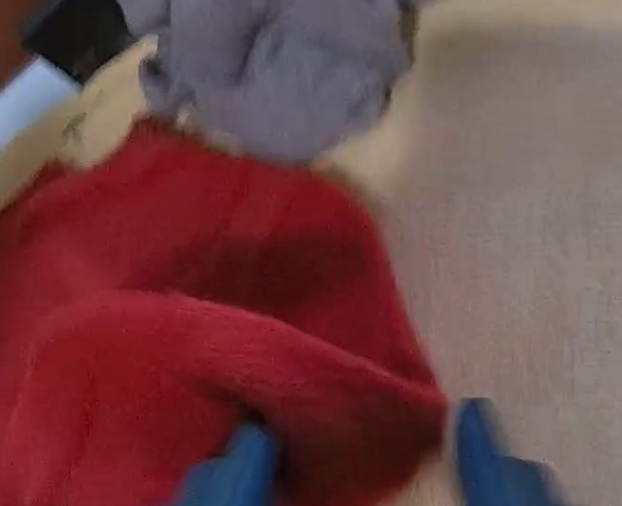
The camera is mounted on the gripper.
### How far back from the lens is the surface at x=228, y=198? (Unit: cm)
about 20.4 cm

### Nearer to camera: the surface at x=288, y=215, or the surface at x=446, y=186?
the surface at x=446, y=186

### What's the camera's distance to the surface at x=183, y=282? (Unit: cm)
about 19.6 cm

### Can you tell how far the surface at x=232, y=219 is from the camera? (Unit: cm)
about 19.6 cm

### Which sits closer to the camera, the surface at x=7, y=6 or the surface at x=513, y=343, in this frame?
the surface at x=513, y=343

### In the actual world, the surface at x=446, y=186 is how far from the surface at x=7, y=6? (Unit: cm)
about 42.0 cm

